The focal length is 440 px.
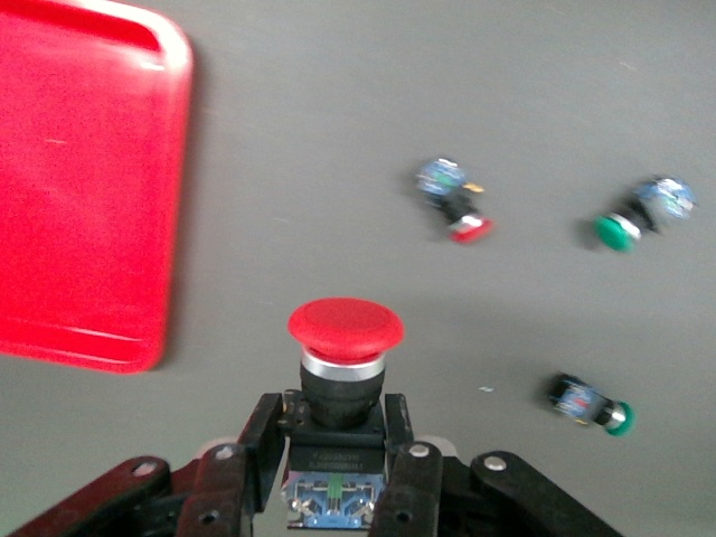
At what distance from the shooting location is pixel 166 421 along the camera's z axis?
0.478 meters

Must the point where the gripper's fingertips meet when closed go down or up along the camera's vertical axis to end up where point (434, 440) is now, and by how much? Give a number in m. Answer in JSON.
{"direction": "down", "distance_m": 0.091}

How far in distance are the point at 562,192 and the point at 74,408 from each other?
1.844 feet

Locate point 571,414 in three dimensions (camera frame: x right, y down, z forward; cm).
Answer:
(21.9, 14.8, 45.0)

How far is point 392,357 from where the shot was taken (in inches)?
18.20

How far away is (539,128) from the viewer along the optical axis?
1.330 ft

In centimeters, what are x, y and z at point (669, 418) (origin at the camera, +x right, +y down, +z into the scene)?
(35.0, 16.6, 48.9)

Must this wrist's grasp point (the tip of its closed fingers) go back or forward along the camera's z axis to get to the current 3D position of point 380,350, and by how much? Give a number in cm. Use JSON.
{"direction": "back", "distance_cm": 2.1}

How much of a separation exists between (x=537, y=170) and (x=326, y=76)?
0.715ft

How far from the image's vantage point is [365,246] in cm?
43.2

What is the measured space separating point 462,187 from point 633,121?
0.584 feet

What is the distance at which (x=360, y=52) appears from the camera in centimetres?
38.6

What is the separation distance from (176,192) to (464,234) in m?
0.274

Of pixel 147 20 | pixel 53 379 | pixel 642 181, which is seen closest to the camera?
pixel 147 20

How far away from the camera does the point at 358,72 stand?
0.391 metres

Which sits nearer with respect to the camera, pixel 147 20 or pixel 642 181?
pixel 147 20

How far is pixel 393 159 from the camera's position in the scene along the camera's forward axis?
1.348 feet

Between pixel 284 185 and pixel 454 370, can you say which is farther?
pixel 454 370

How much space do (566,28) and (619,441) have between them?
44.2 cm

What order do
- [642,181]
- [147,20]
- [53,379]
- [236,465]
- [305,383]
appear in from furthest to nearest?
[53,379] → [642,181] → [147,20] → [305,383] → [236,465]

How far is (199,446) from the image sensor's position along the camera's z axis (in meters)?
0.487

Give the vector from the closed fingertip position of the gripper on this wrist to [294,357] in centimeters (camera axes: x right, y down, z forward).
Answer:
(-6.1, 2.7, 29.7)

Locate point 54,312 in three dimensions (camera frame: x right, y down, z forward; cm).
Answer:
(-31.6, 4.1, 44.2)

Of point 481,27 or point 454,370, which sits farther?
point 454,370

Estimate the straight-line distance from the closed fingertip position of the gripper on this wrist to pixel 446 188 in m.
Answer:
0.280

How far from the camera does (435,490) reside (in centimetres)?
9.7

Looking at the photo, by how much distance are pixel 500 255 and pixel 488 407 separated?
17.3 cm
